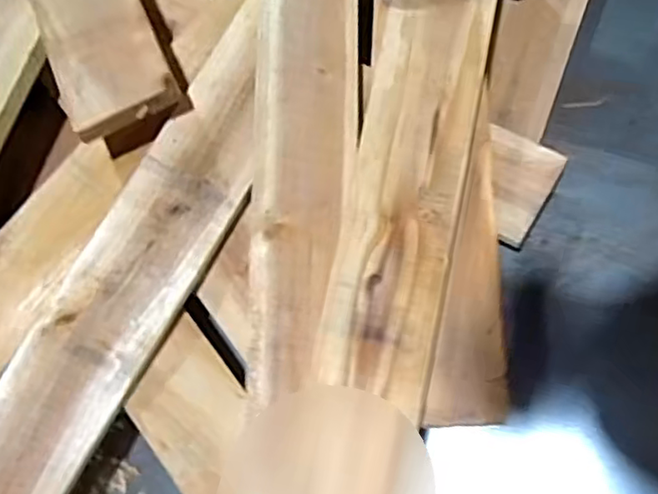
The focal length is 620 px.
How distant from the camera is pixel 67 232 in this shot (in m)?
0.521

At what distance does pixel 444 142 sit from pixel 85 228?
0.288 metres

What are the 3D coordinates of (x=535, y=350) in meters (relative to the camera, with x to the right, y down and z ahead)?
(0.163, 0.082, 0.470)

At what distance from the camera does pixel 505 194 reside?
1.628 ft

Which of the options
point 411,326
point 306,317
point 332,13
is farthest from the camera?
point 332,13

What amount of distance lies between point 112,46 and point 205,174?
113mm

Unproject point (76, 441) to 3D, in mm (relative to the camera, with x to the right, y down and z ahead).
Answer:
(-181, 142, 463)

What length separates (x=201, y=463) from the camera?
0.460 metres

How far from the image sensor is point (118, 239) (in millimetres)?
499

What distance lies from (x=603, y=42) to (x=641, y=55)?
0.035 meters

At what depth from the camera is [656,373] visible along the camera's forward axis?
453 millimetres

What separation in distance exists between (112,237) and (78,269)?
0.111ft

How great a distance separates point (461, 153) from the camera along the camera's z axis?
0.463 metres

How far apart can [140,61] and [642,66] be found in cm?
41.4

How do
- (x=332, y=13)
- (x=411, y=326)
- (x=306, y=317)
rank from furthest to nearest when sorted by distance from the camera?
1. (x=332, y=13)
2. (x=306, y=317)
3. (x=411, y=326)

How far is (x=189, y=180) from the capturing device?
0.513m

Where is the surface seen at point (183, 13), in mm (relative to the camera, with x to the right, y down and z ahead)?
(-125, -203, 607)

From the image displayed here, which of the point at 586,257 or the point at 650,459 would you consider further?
the point at 586,257

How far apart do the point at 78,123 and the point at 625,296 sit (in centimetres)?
43.6

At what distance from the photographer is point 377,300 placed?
1.411 ft

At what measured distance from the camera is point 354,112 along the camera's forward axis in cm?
51.8

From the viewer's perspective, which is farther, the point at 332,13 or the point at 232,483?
the point at 332,13

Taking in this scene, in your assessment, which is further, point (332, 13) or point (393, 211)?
point (332, 13)
